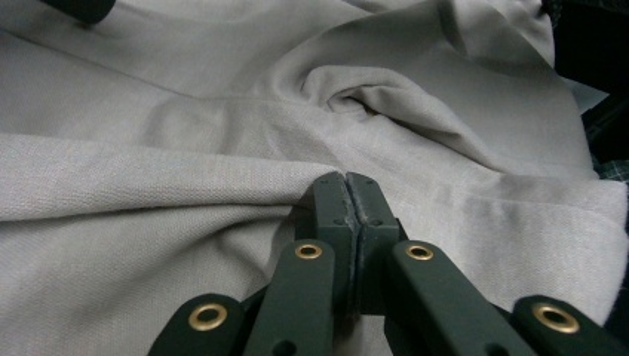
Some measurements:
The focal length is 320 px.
[INFO] the spot at (279, 288) depth value: 0.060 meters
[INFO] viewer distance to the spot at (128, 327): 0.093 meters
[INFO] depth to the spot at (103, 341): 0.091 meters
[INFO] depth of the spot at (249, 278): 0.109 meters
[INFO] the spot at (153, 282) distance to camera: 0.098 meters
